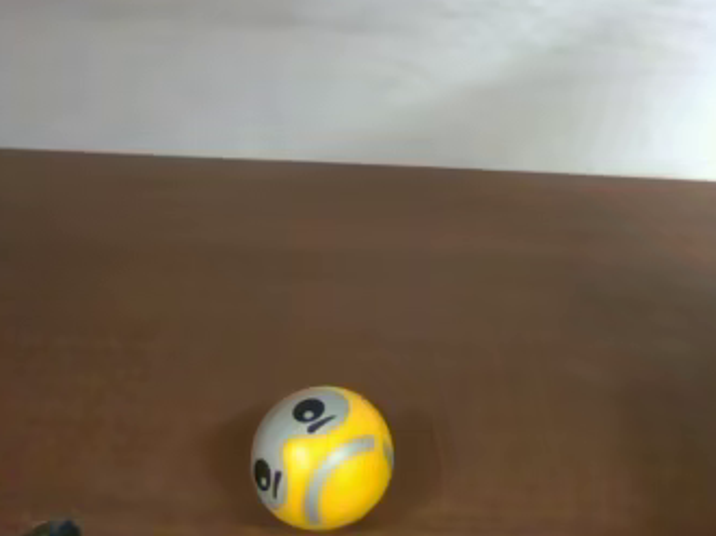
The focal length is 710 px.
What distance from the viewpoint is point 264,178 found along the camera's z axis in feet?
2.005

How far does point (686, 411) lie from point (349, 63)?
388 millimetres

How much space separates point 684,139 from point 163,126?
452 millimetres

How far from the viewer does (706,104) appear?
21.99 inches

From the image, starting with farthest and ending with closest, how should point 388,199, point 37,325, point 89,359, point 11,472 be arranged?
point 388,199 > point 37,325 > point 89,359 > point 11,472

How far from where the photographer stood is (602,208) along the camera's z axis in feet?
1.798

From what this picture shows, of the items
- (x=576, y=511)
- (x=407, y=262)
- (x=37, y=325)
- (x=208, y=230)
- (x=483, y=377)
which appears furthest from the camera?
(x=208, y=230)

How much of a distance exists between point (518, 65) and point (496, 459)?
1.177 ft

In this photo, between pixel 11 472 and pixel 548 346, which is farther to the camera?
pixel 548 346

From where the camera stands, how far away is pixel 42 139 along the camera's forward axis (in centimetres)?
67.2

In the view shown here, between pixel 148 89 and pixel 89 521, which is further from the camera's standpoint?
pixel 148 89

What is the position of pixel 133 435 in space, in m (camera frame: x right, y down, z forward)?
(-0.108, 0.082, 0.352)

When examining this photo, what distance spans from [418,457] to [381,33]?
371mm

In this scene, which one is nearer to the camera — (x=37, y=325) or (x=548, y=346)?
(x=548, y=346)

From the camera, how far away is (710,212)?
1.759 feet

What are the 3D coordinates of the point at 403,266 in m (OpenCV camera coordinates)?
(0.032, 0.000, 0.478)

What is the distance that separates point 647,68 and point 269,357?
38.5 centimetres

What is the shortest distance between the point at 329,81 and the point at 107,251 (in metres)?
0.228

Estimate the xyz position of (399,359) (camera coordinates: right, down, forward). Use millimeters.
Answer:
(24, 52, 393)

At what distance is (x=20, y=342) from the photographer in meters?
0.421

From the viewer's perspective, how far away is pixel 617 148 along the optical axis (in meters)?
0.588

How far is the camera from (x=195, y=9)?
1.945ft

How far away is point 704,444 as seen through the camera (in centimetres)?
32.5
